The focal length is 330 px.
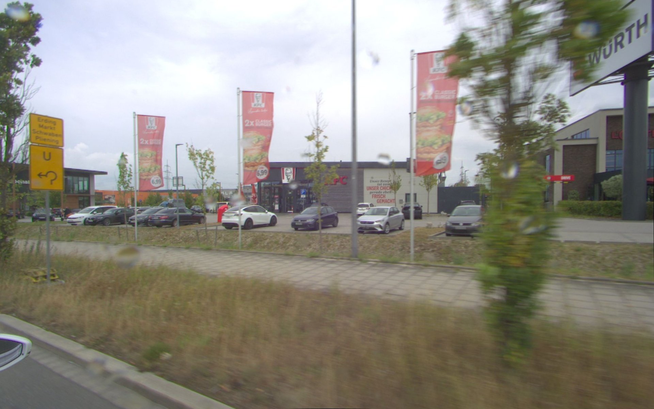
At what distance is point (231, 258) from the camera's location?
924 centimetres

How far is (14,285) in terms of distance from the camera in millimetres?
6317

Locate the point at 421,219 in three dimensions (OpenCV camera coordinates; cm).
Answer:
(836, 73, 2984)

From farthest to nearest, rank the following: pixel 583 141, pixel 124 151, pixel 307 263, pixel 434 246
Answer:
1. pixel 583 141
2. pixel 124 151
3. pixel 434 246
4. pixel 307 263

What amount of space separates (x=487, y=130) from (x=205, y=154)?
16.4 metres

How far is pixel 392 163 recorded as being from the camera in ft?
114

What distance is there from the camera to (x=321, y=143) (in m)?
13.7

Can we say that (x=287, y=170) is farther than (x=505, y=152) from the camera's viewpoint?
Yes

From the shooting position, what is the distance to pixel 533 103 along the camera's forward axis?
2.47m

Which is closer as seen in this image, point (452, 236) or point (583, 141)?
point (452, 236)

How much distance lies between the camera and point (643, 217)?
2159 cm

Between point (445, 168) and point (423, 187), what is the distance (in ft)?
94.0

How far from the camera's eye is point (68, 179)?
24.1ft

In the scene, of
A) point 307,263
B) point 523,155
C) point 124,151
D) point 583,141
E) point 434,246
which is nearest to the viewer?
point 523,155

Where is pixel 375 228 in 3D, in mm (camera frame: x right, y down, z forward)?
(2564, 929, 17757)

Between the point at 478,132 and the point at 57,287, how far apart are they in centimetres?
736

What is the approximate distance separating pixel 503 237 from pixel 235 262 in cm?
698

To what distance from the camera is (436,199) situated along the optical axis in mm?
38824

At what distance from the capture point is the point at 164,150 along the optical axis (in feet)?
62.0

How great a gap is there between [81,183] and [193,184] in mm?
9987

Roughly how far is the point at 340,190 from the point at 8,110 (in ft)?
115

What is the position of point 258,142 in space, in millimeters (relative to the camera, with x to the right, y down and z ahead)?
(-3012, -2859, 14676)

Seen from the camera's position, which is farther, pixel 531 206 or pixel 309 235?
pixel 309 235
